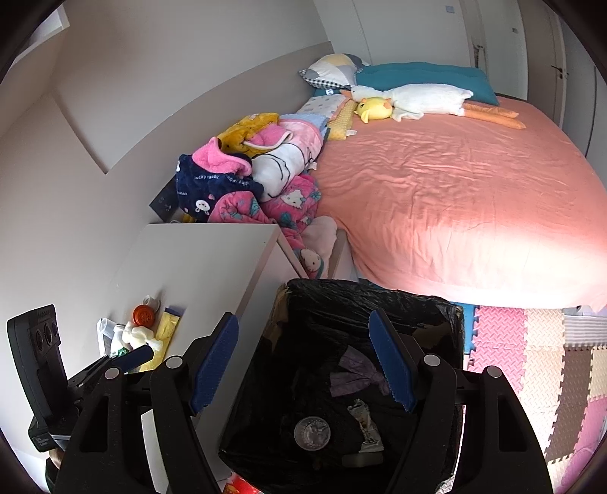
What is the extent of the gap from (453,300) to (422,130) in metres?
0.814

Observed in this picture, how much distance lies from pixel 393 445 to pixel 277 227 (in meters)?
0.488

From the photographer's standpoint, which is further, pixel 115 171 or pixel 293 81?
pixel 293 81

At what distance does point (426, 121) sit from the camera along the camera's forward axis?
3.172 feet

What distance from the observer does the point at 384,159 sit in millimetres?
868

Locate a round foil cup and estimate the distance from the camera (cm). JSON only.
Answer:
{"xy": [312, 432], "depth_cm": 38.9}

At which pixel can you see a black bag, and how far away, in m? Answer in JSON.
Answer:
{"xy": [417, 300], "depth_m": 0.320}

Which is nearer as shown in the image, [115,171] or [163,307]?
[163,307]

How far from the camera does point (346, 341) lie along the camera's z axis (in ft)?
1.634

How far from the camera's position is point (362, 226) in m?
0.737

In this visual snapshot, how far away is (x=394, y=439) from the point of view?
33.6 cm

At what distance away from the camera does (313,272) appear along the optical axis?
578mm

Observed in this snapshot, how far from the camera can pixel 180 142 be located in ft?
2.160

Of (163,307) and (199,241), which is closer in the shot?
(163,307)

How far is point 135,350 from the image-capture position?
19.9 centimetres

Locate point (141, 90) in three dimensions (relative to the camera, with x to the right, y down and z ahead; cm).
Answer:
(-51.7, -52.6, 45.7)

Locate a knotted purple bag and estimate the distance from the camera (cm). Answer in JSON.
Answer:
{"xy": [354, 374], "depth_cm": 45.3}

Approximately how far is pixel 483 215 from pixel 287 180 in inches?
26.35

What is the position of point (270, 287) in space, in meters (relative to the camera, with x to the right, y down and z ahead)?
(-0.057, 0.053, 0.390)

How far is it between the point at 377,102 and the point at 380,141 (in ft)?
1.045

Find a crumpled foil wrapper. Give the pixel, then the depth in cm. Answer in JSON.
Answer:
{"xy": [364, 421], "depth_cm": 38.2}
